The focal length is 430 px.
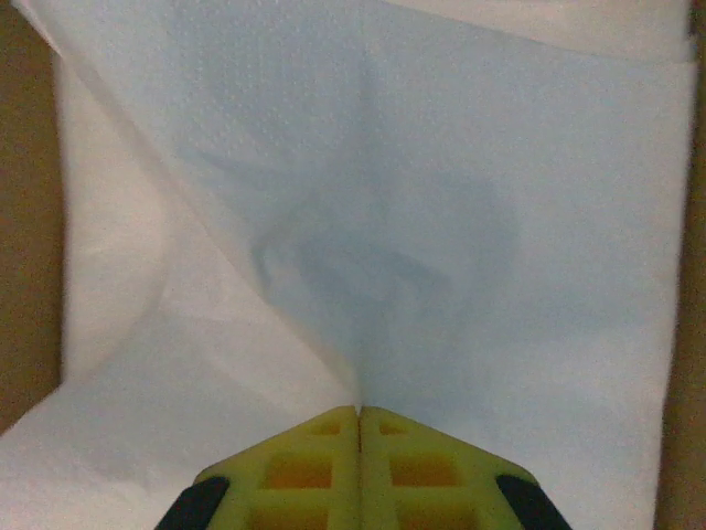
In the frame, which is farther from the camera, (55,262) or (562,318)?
(55,262)

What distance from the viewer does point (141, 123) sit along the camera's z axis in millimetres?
145

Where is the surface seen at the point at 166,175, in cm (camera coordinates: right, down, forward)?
(-6.4, -3.2, 14.7)

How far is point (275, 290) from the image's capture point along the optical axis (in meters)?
0.142

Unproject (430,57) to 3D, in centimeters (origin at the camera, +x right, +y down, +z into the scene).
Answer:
(2.4, -6.7, 13.6)

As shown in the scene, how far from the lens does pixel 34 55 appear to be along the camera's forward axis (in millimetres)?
142

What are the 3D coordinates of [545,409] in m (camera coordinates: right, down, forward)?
(0.060, 0.044, 0.134)

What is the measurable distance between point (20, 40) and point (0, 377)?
0.109 metres

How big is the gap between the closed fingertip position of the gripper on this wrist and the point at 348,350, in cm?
4.9

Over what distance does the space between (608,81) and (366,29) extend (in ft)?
0.247

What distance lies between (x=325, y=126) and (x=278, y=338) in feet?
0.236

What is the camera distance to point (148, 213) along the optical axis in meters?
0.148

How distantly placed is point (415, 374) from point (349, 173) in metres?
0.068

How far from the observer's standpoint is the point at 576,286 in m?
0.128

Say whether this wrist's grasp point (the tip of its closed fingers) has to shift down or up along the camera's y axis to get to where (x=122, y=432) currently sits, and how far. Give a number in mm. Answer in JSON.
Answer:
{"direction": "down", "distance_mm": 23}

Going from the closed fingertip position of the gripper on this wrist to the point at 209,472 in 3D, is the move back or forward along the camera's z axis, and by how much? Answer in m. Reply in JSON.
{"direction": "back", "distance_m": 0.028}

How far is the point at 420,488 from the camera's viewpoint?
0.060 m

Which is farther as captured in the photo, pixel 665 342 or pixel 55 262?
pixel 55 262

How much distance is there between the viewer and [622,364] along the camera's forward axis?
0.129 m

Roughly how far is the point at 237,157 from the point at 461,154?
0.239 feet

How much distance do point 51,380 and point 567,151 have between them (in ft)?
0.621

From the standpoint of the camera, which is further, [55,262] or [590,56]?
[55,262]

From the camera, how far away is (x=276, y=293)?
0.142 metres

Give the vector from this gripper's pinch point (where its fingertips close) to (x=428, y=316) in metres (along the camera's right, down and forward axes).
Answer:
(0.022, -0.020, 0.044)

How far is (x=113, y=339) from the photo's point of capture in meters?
0.152
